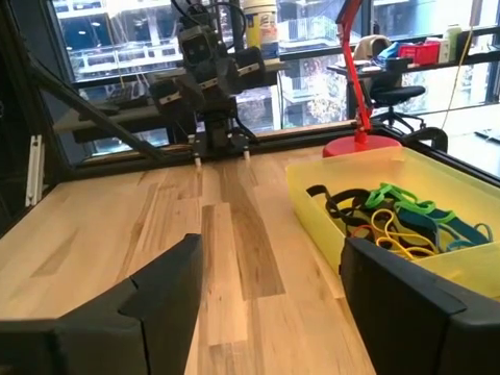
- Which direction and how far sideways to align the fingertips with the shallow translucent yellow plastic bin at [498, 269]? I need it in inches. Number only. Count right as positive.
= 7.9
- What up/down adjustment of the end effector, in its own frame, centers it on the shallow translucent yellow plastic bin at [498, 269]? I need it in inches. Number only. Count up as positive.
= -4.1
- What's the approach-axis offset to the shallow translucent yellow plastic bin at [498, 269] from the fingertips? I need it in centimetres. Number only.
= 14.4
